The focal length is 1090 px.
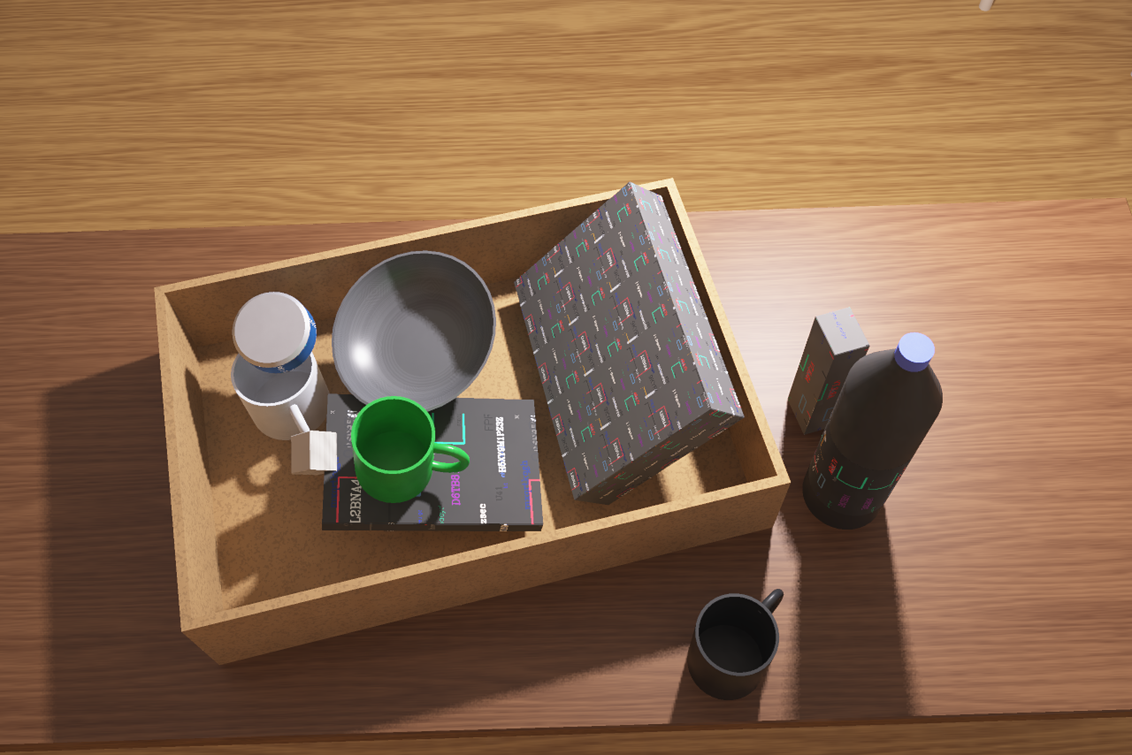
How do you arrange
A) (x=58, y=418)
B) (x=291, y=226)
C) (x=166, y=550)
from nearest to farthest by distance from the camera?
1. (x=166, y=550)
2. (x=58, y=418)
3. (x=291, y=226)

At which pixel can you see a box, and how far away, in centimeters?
(825,367), 111.3 centimeters

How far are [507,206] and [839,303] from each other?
1.15 metres

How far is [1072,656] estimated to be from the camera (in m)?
1.11

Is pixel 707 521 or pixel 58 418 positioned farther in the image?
pixel 58 418

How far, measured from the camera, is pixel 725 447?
1225 millimetres

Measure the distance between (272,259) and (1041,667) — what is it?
3.269 ft

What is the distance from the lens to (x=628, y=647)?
1.12 m

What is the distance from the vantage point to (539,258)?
1322mm

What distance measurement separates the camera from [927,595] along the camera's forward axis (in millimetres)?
1141

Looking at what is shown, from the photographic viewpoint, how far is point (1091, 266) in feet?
4.40

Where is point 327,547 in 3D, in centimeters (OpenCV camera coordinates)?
(-25.8, 18.4, 117.5)

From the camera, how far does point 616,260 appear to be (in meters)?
1.18

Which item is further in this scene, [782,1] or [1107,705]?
[782,1]

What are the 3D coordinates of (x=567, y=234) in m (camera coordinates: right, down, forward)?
(0.002, -0.170, 1.295)

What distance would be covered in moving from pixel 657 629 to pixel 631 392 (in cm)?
24.8

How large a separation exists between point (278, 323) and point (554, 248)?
32.1 cm

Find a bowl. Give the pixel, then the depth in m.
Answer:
[414,330], 1.221 m

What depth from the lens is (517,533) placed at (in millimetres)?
1180
